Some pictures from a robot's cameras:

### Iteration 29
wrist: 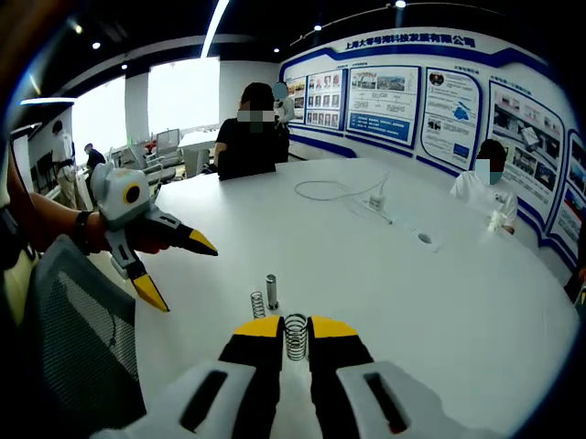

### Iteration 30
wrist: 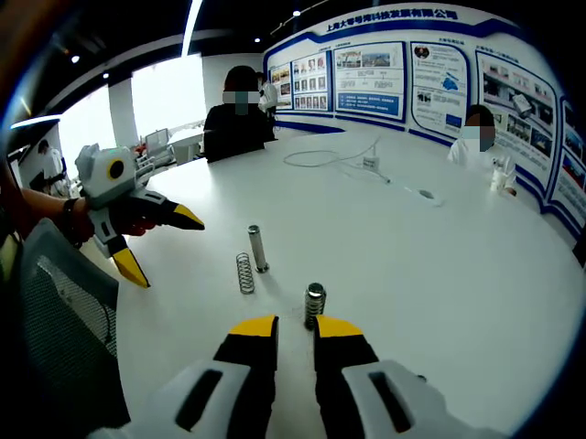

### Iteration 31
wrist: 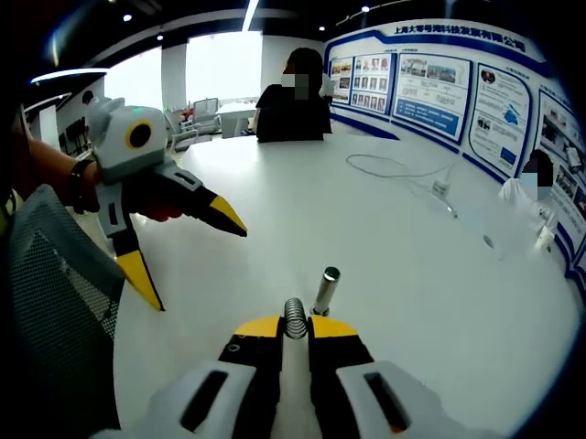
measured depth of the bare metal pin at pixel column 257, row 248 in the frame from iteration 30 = 0.6 feet
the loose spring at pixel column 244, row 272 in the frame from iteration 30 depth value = 0.7 feet

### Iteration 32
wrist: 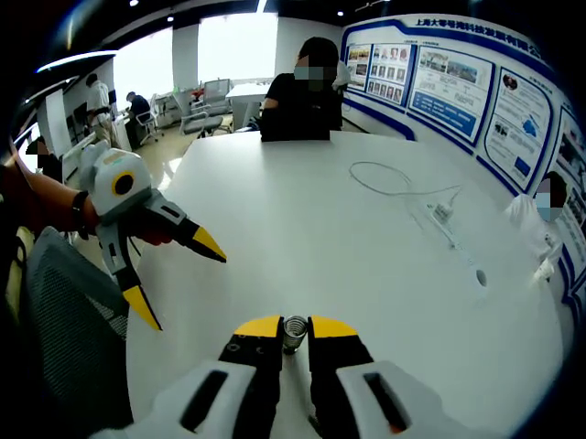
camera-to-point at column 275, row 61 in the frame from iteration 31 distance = 10.3 feet
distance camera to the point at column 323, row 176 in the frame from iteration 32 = 1.4 feet
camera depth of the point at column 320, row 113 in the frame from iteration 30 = 9.4 feet
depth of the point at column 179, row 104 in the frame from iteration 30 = 9.8 feet
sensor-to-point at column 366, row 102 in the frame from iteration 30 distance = 6.7 feet
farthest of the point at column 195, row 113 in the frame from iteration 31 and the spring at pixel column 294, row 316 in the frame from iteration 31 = the point at column 195, row 113 in the frame from iteration 31
